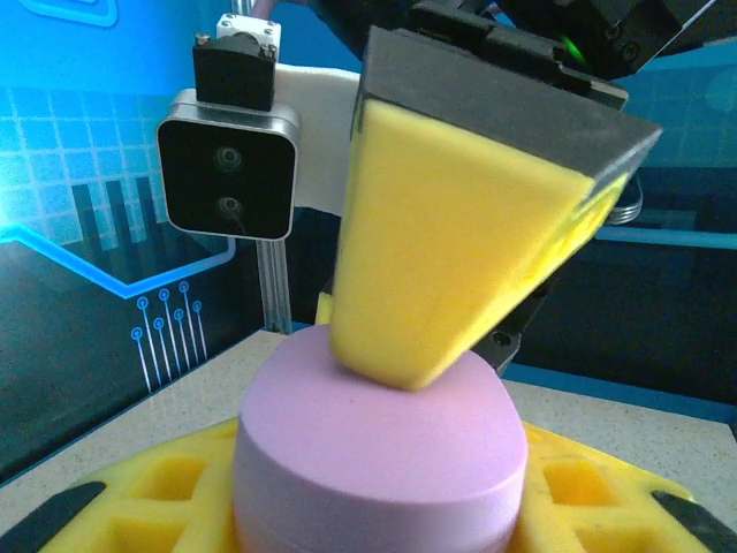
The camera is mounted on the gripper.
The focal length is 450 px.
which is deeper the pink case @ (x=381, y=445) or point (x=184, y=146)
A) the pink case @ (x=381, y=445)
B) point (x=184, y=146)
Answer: B
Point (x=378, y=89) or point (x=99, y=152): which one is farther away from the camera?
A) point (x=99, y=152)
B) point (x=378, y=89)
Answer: A
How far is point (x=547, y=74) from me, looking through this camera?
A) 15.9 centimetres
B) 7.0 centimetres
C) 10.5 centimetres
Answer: C
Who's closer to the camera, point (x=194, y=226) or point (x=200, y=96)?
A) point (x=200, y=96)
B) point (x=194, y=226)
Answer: A
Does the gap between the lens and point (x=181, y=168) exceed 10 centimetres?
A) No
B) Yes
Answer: B
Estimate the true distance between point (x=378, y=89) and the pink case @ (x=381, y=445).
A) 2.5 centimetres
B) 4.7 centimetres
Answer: B
